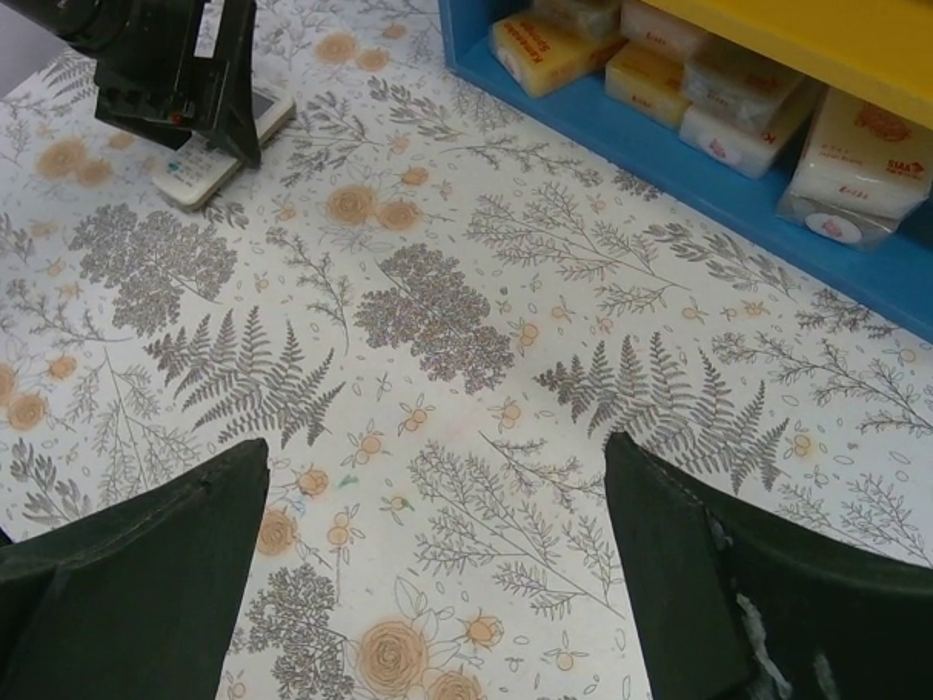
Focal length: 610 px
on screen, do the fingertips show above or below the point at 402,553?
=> The fingertips appear above the point at 402,553 in the image.
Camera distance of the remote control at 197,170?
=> I'd say 18.9 inches.
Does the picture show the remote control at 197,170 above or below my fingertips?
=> The remote control at 197,170 appears above the fingertips in the picture.
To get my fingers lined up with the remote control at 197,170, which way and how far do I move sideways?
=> 7.7 inches to the left.
